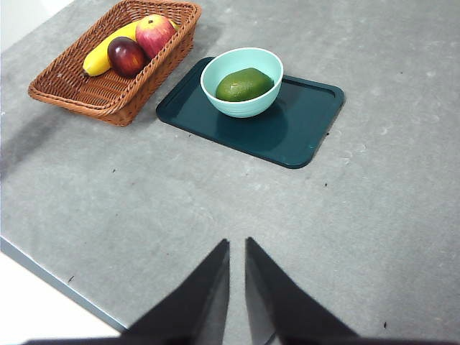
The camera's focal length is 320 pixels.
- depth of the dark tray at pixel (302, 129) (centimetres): 46.4
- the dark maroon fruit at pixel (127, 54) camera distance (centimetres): 53.9
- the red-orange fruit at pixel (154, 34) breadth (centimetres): 6.6
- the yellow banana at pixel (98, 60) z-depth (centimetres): 56.5
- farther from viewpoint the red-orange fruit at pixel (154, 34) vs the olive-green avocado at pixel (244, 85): red-orange fruit
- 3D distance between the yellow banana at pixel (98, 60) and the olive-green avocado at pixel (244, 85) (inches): 11.0
